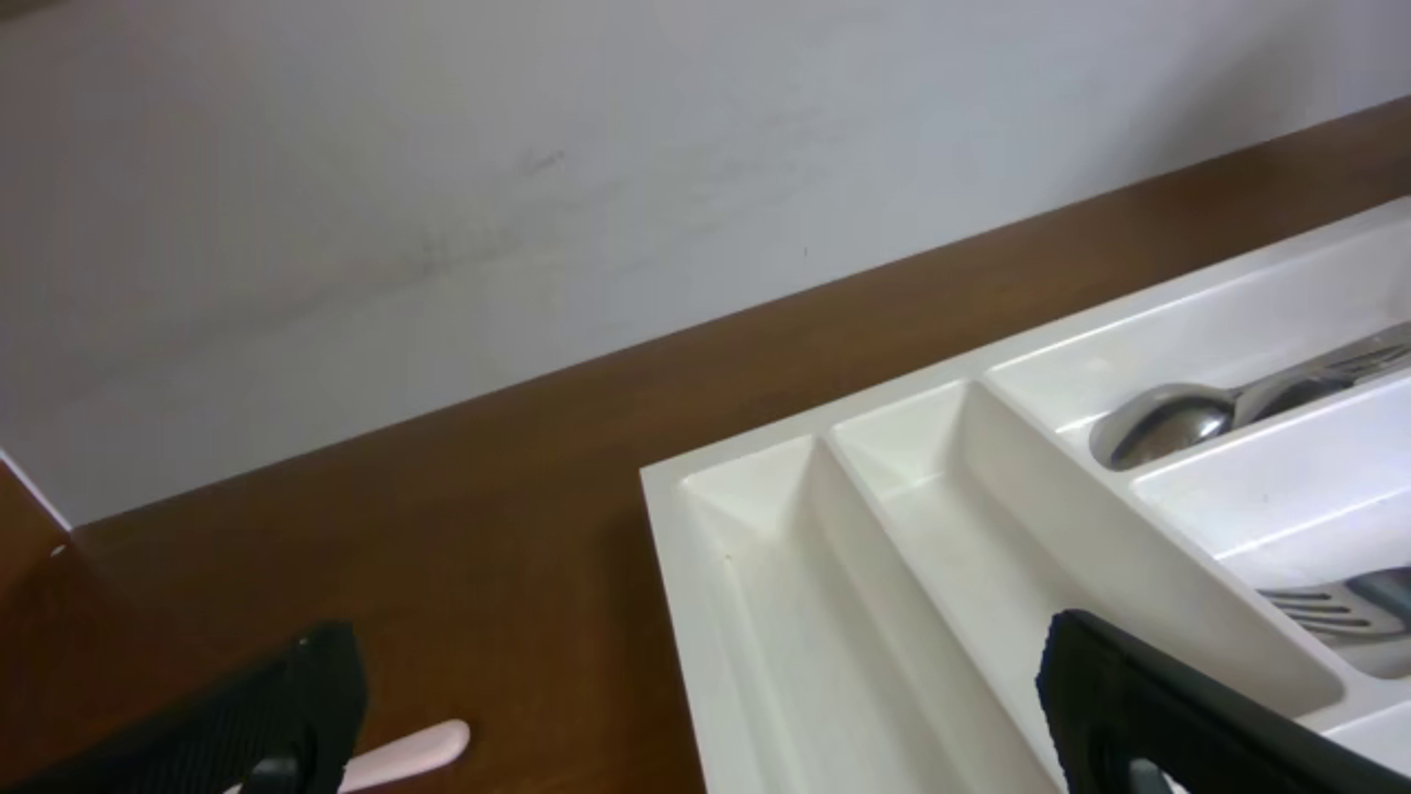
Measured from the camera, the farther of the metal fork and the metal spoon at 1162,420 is the metal spoon.
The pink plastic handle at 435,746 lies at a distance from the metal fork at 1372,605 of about 36.5cm.
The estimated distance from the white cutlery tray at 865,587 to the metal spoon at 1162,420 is 16.9cm.
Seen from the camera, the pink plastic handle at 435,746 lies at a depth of 30.3cm.
